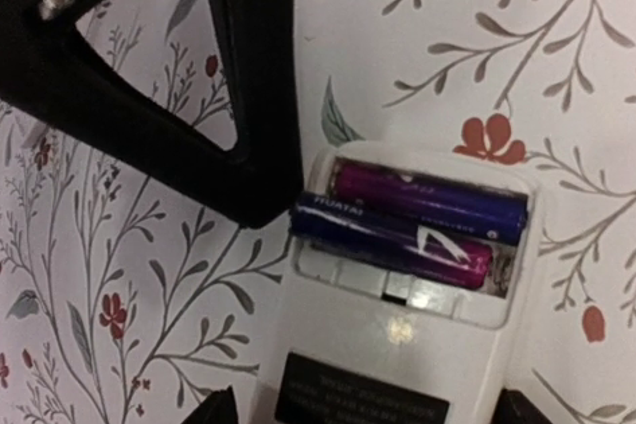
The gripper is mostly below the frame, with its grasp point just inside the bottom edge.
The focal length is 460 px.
the black label depth (from camera): 8.6 centimetres
the black label offset left or right of the fingertips: 0.2 centimetres to the right
